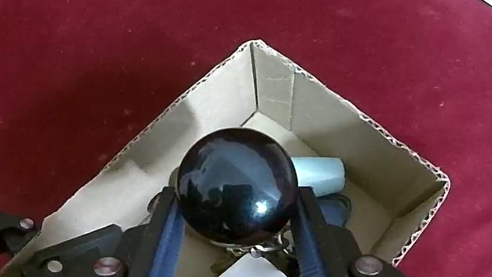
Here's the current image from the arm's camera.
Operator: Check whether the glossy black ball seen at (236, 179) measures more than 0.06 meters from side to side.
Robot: nope
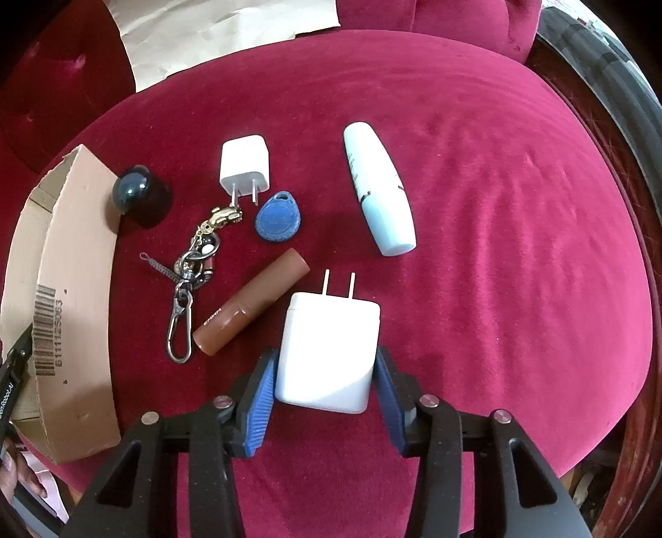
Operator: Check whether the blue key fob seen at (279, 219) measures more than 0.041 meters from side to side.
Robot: nope
